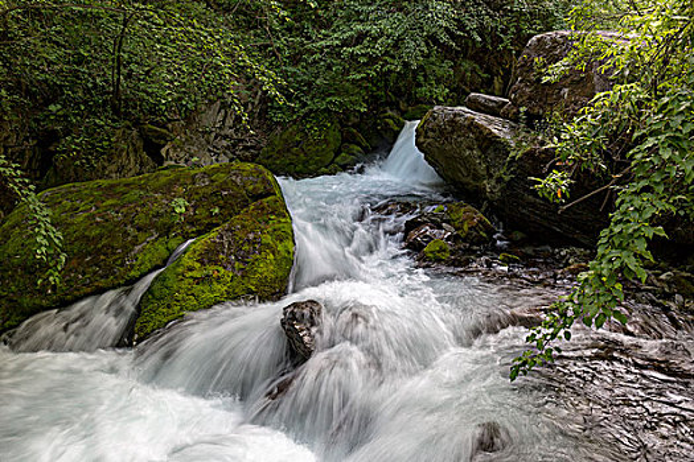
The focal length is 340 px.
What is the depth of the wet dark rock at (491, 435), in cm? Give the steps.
Edge pixels: (476, 437), (508, 437)
Real size ≈ 20.6 cm
Size in pixels = 508 − 476 = 32 px
Depth = focal length × real size / size in pixels = 340 × 20.6 / 32 = 218.9 cm
